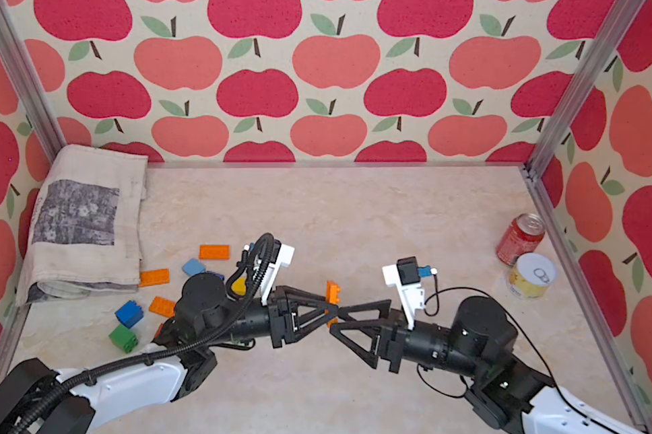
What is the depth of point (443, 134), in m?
1.211
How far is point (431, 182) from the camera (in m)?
1.212
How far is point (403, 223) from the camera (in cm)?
112.7
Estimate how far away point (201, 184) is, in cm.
121.4
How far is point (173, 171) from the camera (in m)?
1.237
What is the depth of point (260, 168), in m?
1.258
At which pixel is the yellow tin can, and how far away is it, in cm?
(531, 274), 96.1 cm
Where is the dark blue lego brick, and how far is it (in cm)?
(128, 313), 95.2 cm
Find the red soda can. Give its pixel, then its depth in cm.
(522, 236), 96.8 cm
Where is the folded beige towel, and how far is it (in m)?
(83, 238), 1.019 m
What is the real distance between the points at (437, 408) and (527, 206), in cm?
56.0
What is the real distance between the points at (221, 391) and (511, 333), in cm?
51.5
